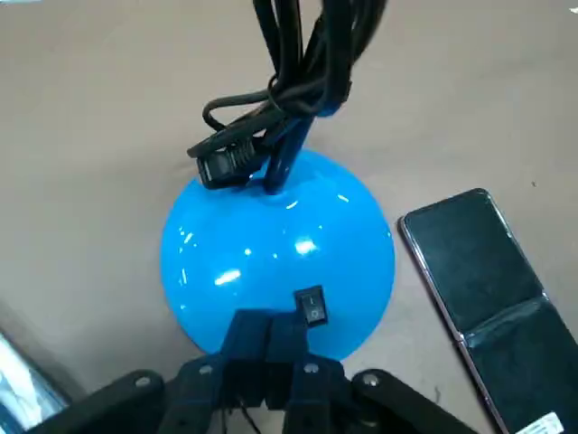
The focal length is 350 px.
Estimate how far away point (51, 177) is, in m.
0.204
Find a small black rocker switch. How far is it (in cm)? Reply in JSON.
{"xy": [313, 305], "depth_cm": 17.3}
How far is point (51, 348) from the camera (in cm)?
17.6
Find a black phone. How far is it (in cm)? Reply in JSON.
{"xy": [492, 306], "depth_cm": 21.8}
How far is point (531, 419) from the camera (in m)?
0.199
